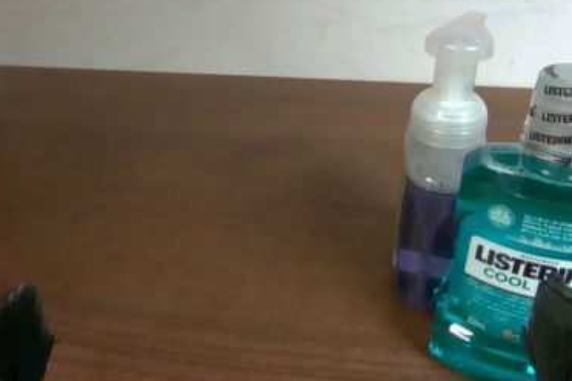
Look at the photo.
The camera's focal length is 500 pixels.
[request] The teal mouthwash bottle at (555, 209), left or right of the fingertips, and how much? Reply in plain English.
[reply] For the teal mouthwash bottle at (555, 209): 112 millimetres to the right.
[request] what's the forward distance to the teal mouthwash bottle at (555, 209) from the fingertips along the gripper's pointing direction
Answer in a sentence.
[reply] It's 103 millimetres.
